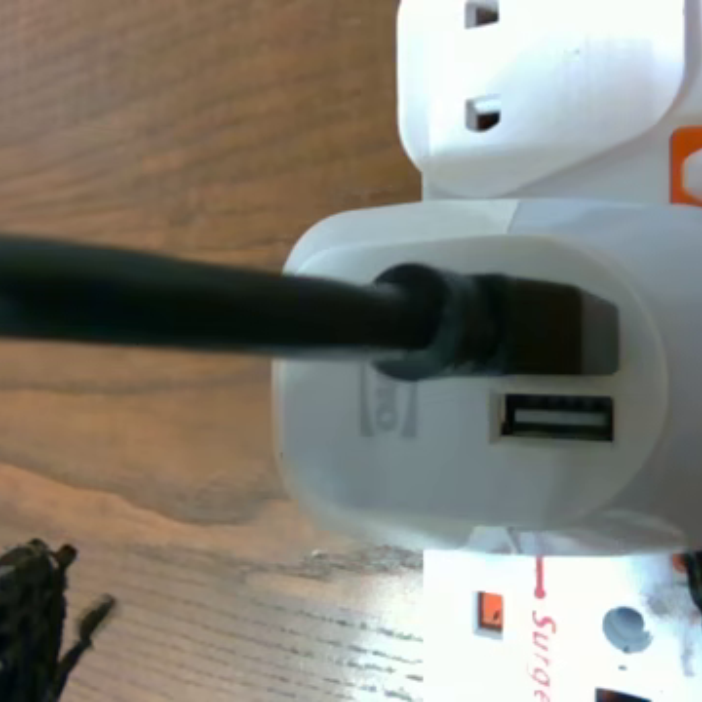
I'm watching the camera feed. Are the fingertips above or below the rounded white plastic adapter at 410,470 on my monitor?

The fingertips appear below the rounded white plastic adapter at 410,470 in the photo.

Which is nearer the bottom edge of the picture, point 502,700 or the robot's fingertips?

Point 502,700 is nearer the bottom of the picture than the robot's fingertips.

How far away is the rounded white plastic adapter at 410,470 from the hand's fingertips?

About 2.2 centimeters straight-line.

